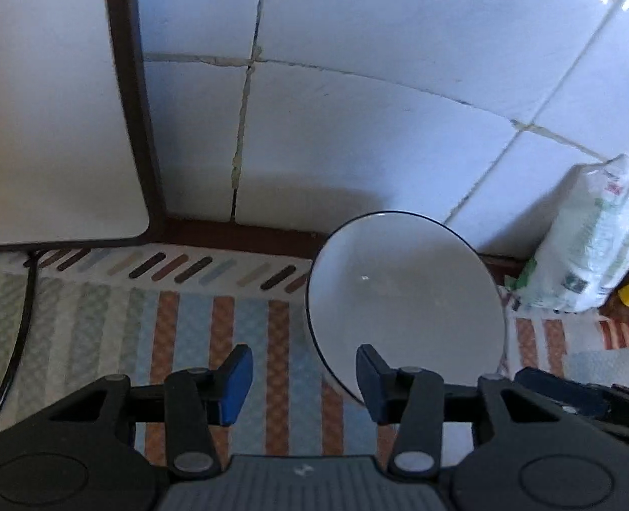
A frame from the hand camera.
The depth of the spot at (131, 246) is 23.0 cm.
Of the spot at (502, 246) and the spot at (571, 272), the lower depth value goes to the spot at (571, 272).
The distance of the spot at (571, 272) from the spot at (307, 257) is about 20.4 cm.
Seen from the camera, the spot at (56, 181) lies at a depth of 17.0 cm.
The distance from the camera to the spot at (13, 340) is 18.0 cm.
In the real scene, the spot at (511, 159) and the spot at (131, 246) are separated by 25.3 cm, point to point.
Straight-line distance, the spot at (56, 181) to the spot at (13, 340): 10.9 cm.
